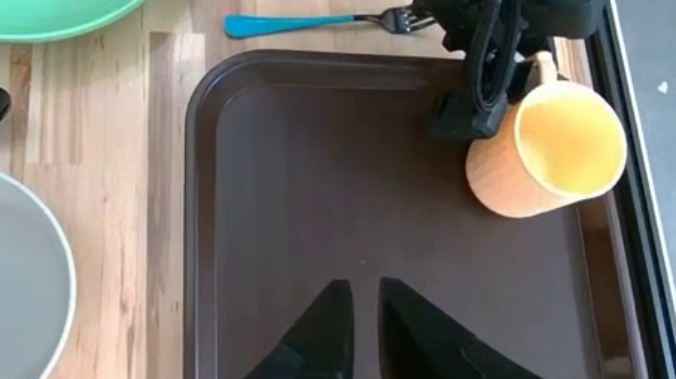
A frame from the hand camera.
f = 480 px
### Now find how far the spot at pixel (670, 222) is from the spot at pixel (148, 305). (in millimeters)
1675mm.

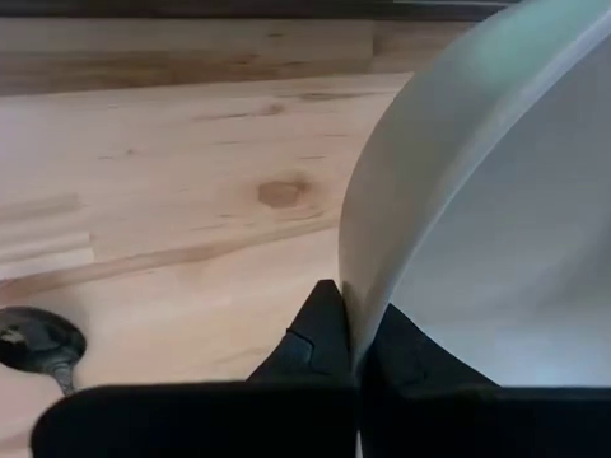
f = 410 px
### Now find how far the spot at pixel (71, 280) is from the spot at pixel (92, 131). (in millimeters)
85mm.

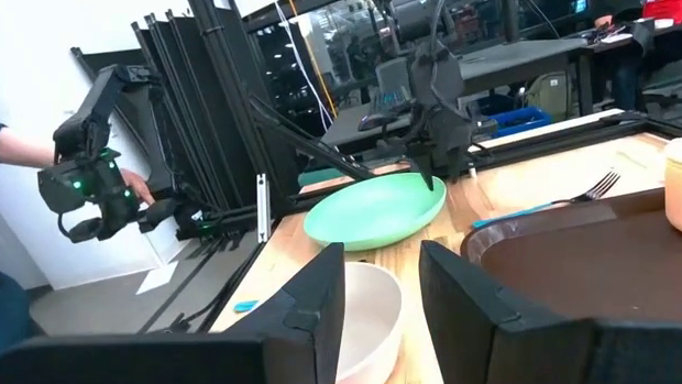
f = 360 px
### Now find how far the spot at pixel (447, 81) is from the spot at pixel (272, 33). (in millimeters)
3341mm.

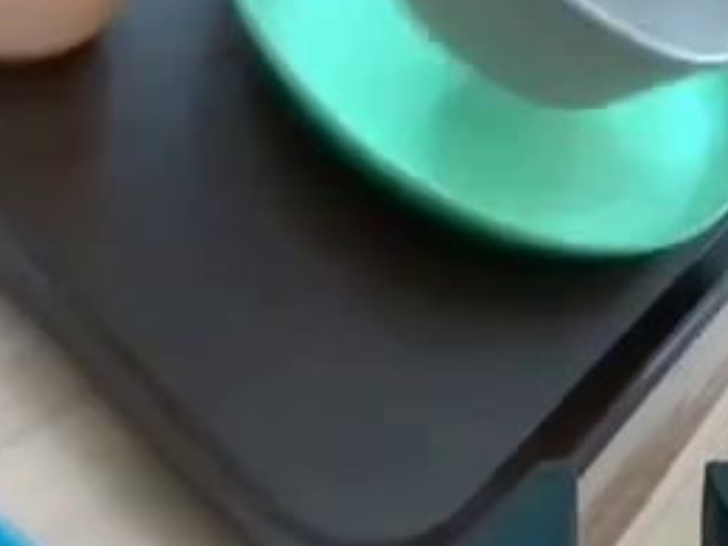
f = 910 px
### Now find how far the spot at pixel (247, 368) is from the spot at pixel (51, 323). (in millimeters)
59mm.

